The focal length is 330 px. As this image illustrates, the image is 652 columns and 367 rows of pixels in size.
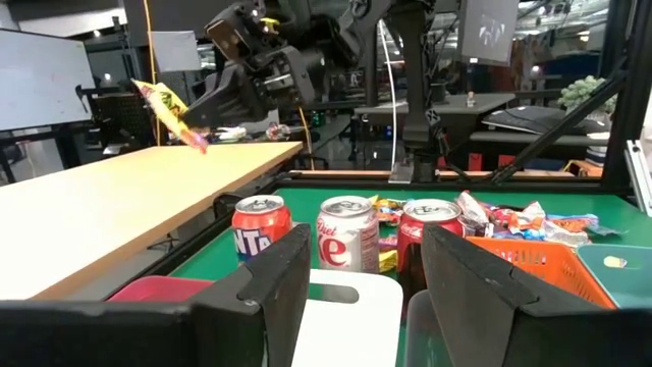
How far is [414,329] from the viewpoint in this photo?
0.262 meters

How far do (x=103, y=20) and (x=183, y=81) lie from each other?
3.289ft

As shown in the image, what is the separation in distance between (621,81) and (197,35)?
3.591 m

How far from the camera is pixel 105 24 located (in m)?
3.429

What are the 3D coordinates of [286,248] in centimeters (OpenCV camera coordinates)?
(-1.1, 1.6, 8.8)

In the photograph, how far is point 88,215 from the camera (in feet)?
2.185

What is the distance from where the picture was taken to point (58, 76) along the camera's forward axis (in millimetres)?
3387

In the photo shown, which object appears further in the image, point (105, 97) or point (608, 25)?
point (608, 25)

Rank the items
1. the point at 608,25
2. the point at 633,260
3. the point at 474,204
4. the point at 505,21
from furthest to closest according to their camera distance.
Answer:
the point at 608,25
the point at 505,21
the point at 474,204
the point at 633,260

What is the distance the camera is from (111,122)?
227.7cm

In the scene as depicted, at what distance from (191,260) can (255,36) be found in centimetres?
34.2

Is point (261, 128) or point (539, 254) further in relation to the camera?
point (261, 128)

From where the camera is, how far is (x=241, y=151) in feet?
3.993

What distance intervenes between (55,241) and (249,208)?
43.3 cm

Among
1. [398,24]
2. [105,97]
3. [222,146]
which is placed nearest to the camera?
[398,24]

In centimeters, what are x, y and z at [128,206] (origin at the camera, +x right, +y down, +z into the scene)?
(-43.1, 4.2, 70.6)

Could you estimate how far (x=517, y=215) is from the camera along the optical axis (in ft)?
1.676

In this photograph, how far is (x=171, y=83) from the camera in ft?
11.661

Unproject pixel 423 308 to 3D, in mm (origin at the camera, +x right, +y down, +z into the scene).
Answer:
(75, 97, 263)

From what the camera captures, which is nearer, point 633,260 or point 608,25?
point 633,260

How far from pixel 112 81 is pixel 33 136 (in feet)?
3.132

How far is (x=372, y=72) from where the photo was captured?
125.7cm

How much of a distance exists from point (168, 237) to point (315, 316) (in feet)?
1.460
